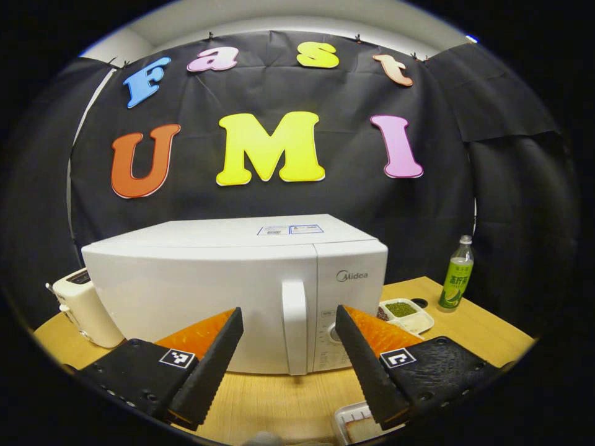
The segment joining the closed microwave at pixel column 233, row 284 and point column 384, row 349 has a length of 0.133 metres.
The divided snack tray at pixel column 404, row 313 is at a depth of 0.328 metres.
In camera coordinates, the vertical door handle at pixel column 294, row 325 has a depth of 0.153 metres.
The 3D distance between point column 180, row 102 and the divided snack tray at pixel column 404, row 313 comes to 0.965 metres.
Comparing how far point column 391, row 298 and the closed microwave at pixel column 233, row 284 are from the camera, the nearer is the closed microwave at pixel column 233, row 284.
